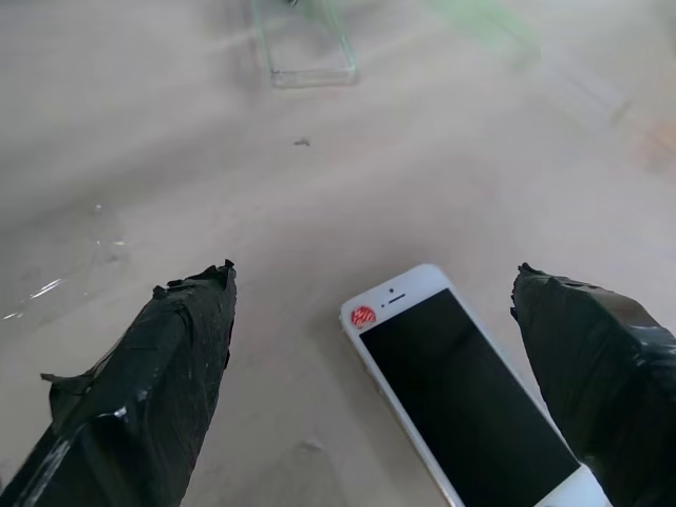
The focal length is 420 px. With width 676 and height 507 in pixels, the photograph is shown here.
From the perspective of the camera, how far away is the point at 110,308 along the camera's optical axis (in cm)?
17.9

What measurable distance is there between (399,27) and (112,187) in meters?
0.23

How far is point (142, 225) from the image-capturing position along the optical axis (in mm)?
201

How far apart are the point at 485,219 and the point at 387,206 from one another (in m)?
0.05

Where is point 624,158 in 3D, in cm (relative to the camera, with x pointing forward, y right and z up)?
(25.9, 18.4, 5.9)

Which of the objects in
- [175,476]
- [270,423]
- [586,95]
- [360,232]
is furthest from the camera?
[586,95]

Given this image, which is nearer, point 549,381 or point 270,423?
point 549,381

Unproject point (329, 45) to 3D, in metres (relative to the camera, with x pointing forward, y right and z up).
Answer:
(0.281, -0.002, 0.141)

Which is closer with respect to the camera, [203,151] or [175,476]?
[175,476]

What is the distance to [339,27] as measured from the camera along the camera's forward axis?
0.29 metres

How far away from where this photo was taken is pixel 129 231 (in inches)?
7.82

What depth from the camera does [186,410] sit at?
7.0cm

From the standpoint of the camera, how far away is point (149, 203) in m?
0.21

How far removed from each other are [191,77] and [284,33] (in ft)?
0.24

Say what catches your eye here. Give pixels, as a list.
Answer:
- clear plastic phone case (303, 49)

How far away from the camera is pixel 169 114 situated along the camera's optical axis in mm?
239

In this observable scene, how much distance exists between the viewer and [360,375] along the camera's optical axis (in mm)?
177

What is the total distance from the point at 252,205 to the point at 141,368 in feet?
0.54
